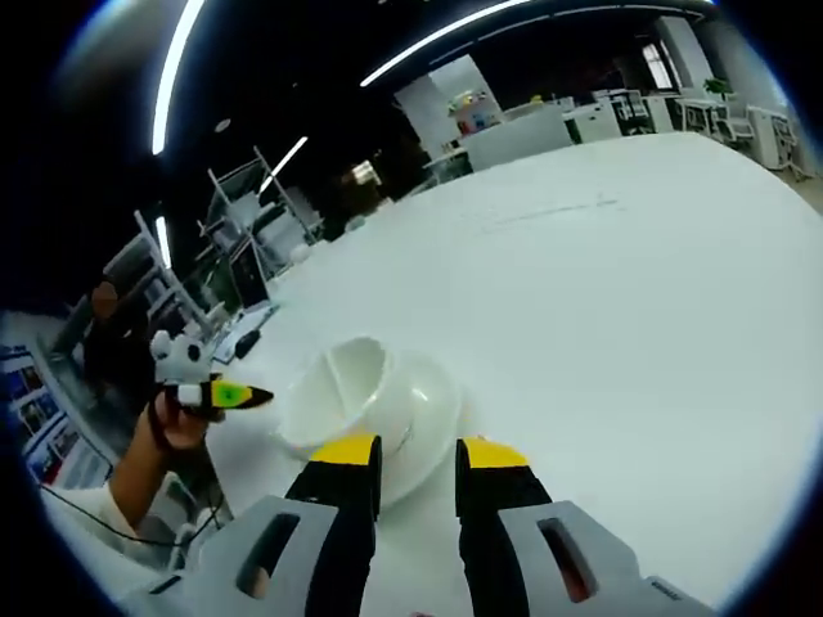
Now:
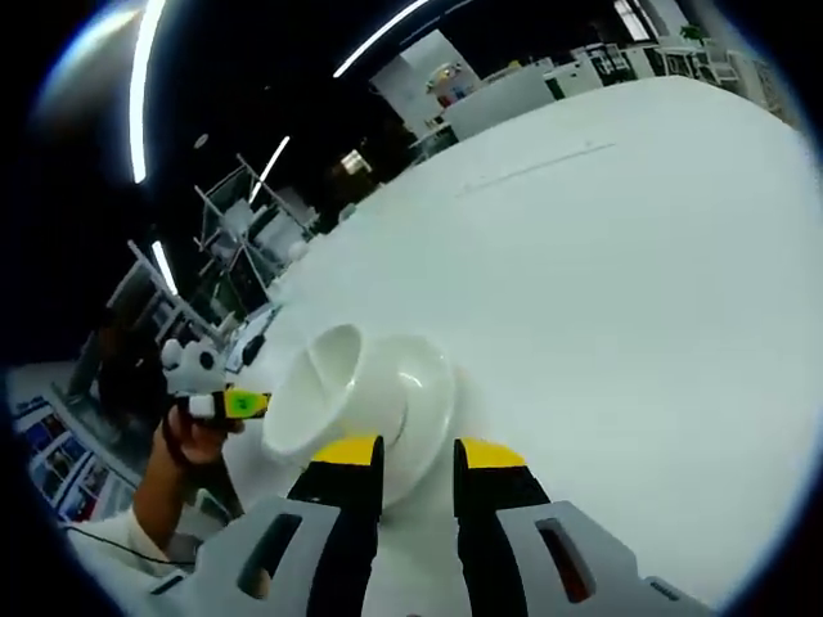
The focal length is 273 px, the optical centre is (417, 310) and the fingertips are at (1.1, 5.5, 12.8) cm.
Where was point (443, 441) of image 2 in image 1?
[445, 451]
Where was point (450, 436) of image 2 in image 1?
[452, 444]
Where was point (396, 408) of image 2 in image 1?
[404, 419]
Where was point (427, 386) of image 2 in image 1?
[434, 401]
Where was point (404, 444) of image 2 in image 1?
[407, 451]
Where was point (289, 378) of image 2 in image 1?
[304, 382]
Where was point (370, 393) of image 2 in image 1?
[386, 407]
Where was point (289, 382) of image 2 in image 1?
[304, 386]
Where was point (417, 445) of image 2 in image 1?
[419, 453]
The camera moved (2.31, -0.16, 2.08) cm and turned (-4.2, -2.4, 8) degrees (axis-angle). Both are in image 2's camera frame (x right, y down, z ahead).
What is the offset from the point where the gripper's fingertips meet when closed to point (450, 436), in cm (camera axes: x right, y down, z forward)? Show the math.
In image 1: (452, 444)
Lens distortion: too large to triangulate
Depth by eye ≈ 15.9 cm
Right of the camera ≈ 2.1 cm
Down from the camera ≈ 8.0 cm
Offset = (right, down, depth) − fingertips = (2.1, 8.0, 15.9) − (1.1, 5.5, 12.8) = (1.0, 2.5, 3.1) cm
Between the fingers? no
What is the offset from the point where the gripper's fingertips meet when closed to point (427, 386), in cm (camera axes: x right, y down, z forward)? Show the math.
In image 1: (434, 401)
Lens distortion: small
Corrected for the turn = (434, 401) rotated by (4.2, 2.4, -8) degrees = (456, 376)
Disparity in x = 456 − 427 = 29 px
Pixels from centre = 456 − 417 = 39 px
Depth = (focal length × move right − pixels from centre × move ahead) ÷ disparity = (273 × 2.31 − 39 × 2.08) ÷ 29 = (630.63 − 81.12) ÷ 29 = 549.51 ÷ 29 = 18.9 cm
Right of the camera = (x − centre x) × depth ÷ focal length = (427 − 417) × 18.9 ÷ 273 = 0.7 cm
Down from the camera = (y − centre y) × depth ÷ focal length = (386 − 310) × 18.9 ÷ 273 = 5.3 cm
Offset = (right, down, depth) − fingertips = (0.7, 5.3, 18.9) − (1.1, 5.5, 12.8) = (-0.4, -0.2, 6.1) cm
Between the fingers? no
